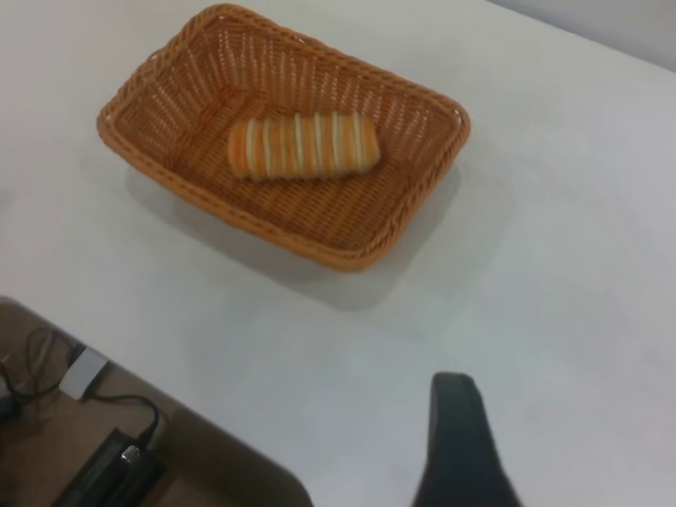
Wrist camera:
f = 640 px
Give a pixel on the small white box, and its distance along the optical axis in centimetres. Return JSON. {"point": [81, 371], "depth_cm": 146.3}
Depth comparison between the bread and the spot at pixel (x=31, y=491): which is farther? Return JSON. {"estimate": "spot at pixel (x=31, y=491)"}
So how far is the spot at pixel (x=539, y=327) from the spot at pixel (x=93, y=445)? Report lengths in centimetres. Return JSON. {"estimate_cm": 115.0}
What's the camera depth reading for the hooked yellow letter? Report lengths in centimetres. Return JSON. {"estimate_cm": null}
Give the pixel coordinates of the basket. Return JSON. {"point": [137, 115]}
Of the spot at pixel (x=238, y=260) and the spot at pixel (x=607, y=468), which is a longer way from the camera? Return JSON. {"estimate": "spot at pixel (x=238, y=260)"}
